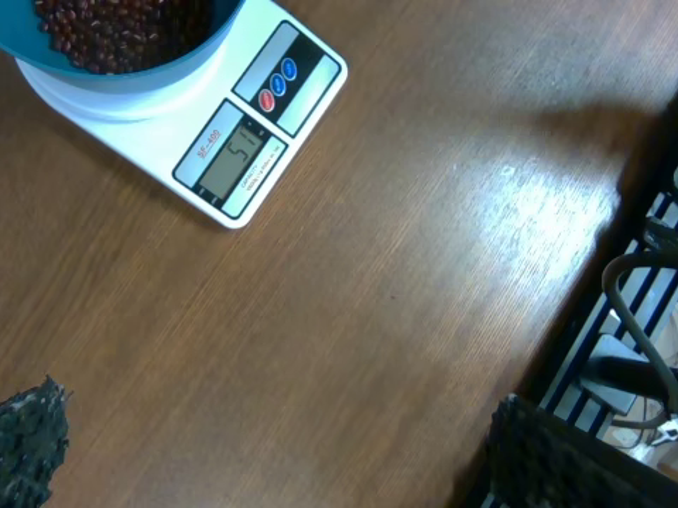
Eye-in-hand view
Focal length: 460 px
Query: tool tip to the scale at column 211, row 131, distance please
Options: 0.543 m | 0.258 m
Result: 0.258 m
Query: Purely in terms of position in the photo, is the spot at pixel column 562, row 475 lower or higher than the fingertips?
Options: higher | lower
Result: lower
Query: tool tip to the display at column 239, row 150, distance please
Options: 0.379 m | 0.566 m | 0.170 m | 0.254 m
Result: 0.254 m
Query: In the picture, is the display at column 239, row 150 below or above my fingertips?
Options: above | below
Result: above
